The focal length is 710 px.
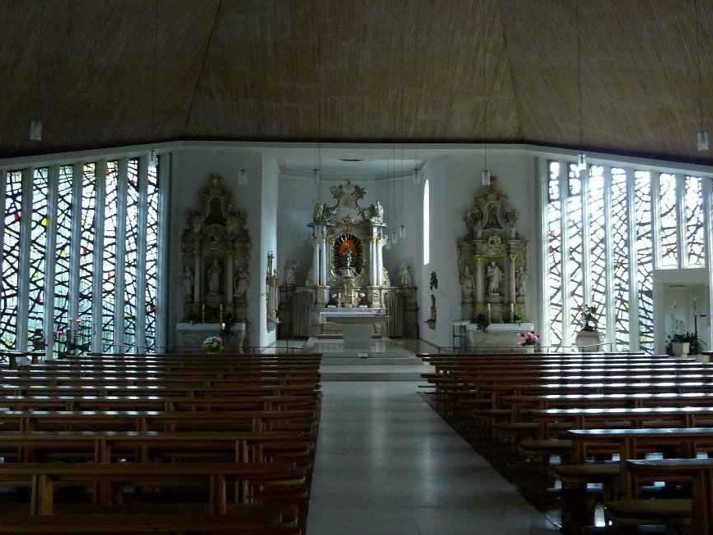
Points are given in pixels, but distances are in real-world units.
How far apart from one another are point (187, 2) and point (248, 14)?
1455 mm

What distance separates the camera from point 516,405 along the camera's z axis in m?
6.74

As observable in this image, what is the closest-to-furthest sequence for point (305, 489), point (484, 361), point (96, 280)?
point (305, 489), point (484, 361), point (96, 280)

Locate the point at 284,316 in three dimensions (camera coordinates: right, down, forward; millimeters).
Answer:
(-2574, 1754, 25400)

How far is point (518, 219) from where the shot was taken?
20242 mm

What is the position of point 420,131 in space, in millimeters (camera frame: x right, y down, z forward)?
(1743, -3714, 19536)

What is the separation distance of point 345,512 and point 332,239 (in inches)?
819

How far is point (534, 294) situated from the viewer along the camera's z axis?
789 inches

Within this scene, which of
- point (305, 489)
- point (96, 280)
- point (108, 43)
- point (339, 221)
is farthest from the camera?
point (339, 221)

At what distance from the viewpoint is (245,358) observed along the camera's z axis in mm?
11843

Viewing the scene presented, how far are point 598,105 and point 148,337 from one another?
12671mm

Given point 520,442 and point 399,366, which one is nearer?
point 520,442

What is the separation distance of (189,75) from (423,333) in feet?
40.3

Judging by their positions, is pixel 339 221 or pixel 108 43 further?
pixel 339 221

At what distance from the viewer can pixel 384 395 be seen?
1159 centimetres

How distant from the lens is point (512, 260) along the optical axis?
1994 centimetres

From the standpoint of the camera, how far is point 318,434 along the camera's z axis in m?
7.82

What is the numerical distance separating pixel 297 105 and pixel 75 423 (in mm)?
14235

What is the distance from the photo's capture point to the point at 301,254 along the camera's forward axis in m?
26.4

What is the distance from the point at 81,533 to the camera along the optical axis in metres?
2.31

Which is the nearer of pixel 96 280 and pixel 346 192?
pixel 96 280

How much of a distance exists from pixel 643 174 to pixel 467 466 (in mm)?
13837

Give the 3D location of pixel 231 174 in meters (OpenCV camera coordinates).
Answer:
(-3.51, -2.60, 19.94)
